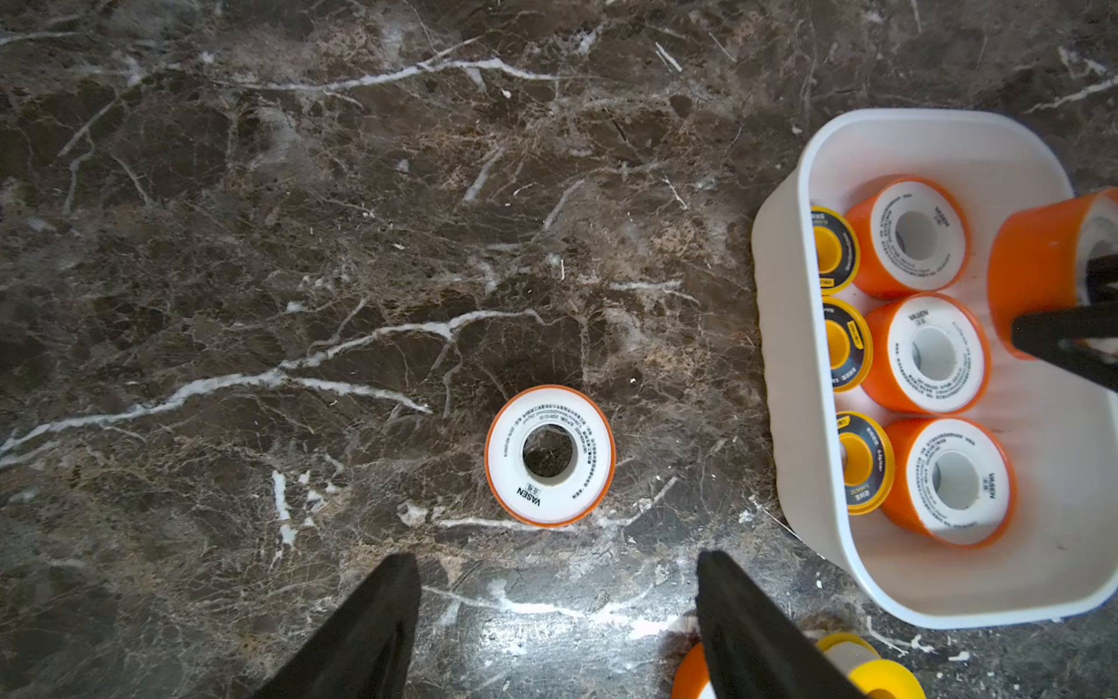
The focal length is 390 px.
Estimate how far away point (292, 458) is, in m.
0.22
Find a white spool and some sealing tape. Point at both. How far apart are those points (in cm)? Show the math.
White spool: at (553, 501), depth ≈ 21.3 cm
Sealing tape: at (910, 224), depth ≈ 25.3 cm
Offset in the image plane ≈ 27.7 cm
Depth offset = 25.3 − 21.3 = 4.0 cm
Total distance = √(offset in the image plane² + depth offset²) = √(27.7² + 4.0²) = 28.0 cm
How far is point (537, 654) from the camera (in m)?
0.22
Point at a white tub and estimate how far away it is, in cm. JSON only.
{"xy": [863, 158], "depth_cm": 23.4}
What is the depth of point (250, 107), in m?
0.25
